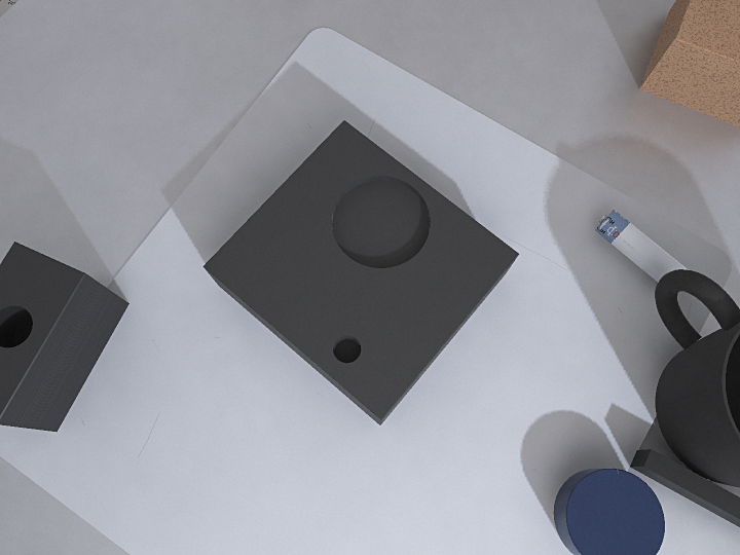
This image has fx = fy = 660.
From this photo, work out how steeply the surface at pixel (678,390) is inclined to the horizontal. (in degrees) 87 degrees.
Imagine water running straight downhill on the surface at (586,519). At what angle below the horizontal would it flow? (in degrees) 0 degrees.
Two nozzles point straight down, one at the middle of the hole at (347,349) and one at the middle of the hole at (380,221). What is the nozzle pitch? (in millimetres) 64 mm.
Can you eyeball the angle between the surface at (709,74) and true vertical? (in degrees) 0 degrees.
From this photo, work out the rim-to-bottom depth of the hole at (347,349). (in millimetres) 9 mm.
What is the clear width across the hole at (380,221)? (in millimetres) 48 mm.
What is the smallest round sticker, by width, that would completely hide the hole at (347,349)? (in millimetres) 13 mm.
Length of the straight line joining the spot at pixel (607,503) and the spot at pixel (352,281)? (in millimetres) 152 mm.
